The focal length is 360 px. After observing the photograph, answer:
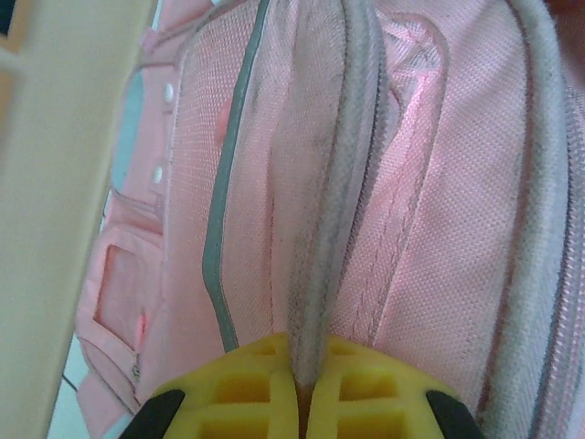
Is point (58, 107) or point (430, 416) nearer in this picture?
point (430, 416)

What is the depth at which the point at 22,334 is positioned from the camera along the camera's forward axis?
0.415 metres

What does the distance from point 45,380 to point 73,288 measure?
118mm

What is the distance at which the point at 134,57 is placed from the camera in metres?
0.437

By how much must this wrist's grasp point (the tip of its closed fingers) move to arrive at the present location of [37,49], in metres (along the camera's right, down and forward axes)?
(-0.260, -0.209, 0.271)

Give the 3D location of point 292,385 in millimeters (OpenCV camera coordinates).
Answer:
(0, 30, 67)

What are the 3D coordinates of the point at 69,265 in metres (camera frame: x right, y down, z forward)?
(-0.269, 0.054, 0.435)

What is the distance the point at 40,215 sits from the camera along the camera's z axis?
0.401 m

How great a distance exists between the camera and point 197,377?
69 millimetres

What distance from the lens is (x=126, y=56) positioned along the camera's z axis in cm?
43.1

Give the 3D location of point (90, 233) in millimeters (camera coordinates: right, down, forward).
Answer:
(-246, 15, 441)

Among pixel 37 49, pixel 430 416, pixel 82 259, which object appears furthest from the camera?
pixel 82 259

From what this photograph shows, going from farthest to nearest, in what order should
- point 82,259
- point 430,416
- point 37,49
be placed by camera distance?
1. point 82,259
2. point 37,49
3. point 430,416

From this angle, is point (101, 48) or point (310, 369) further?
point (101, 48)

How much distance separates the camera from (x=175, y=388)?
0.065 m

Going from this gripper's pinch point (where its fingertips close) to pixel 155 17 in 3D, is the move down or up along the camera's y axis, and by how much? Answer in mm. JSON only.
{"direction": "up", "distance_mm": 281}

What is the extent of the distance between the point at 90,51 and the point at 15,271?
10.15 inches

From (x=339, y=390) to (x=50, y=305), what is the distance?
0.476 metres

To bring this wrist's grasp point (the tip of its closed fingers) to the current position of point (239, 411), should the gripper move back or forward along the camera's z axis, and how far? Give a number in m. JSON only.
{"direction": "back", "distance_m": 0.034}

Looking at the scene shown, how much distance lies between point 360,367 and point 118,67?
468 mm

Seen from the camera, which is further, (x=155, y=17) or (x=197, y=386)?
(x=155, y=17)

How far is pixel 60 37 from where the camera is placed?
0.377m

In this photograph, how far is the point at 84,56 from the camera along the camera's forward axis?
0.398 metres

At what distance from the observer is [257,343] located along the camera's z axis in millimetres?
83

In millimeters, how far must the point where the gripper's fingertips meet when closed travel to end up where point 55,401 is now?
481

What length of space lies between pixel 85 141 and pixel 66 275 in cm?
16.4
